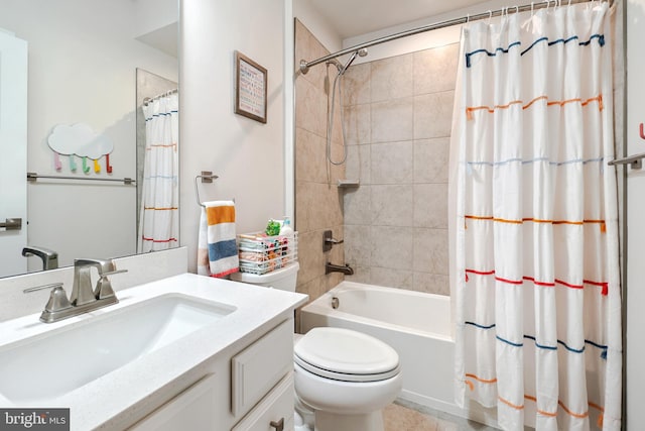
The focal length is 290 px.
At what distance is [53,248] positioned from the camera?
821 millimetres

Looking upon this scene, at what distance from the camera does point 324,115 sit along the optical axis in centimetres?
221

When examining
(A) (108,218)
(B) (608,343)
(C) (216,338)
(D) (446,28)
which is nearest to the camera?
(C) (216,338)

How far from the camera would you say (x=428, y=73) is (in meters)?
2.18

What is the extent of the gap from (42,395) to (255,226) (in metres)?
1.07

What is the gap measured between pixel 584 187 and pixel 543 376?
87cm

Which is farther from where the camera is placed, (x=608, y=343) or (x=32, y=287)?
(x=608, y=343)

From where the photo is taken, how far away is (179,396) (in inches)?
20.6

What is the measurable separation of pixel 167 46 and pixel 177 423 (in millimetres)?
1216

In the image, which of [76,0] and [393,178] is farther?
[393,178]

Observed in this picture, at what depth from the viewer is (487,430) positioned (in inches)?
57.9

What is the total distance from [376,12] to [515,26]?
109 cm

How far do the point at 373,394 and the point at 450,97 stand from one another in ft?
6.53

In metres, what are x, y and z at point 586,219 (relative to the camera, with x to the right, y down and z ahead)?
(1.19, 0.02, 1.30)

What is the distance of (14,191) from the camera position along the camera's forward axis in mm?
742

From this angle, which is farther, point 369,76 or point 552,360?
point 369,76

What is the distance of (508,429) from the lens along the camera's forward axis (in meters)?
1.35

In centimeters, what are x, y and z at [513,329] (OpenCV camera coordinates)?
(88, 52, 132)

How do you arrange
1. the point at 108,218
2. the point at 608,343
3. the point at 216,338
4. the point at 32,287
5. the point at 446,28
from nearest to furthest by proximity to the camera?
1. the point at 216,338
2. the point at 32,287
3. the point at 108,218
4. the point at 608,343
5. the point at 446,28

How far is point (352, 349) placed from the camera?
4.38ft

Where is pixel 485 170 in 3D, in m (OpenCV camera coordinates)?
(0.81, -0.23, 1.44)

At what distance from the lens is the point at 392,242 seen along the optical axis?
2367 millimetres

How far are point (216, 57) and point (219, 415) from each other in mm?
1377
